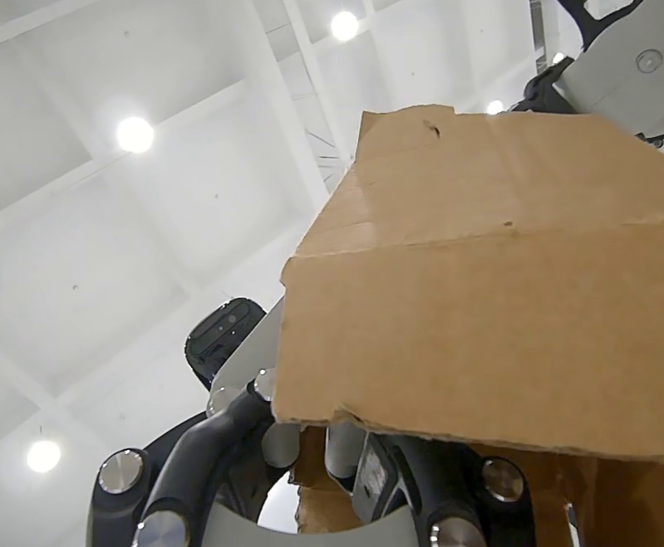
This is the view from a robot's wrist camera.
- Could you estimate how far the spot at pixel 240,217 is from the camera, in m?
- Somewhere near 3.655 meters.
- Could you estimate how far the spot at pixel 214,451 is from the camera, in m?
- Somewhere near 0.075 meters.
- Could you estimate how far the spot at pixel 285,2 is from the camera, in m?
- Somewhere near 3.180 meters.
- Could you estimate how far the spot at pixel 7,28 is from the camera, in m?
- Somewhere near 2.840 meters.
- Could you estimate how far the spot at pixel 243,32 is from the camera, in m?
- Somewhere near 3.154 meters.
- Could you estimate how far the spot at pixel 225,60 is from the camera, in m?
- Somewhere near 3.273 meters.
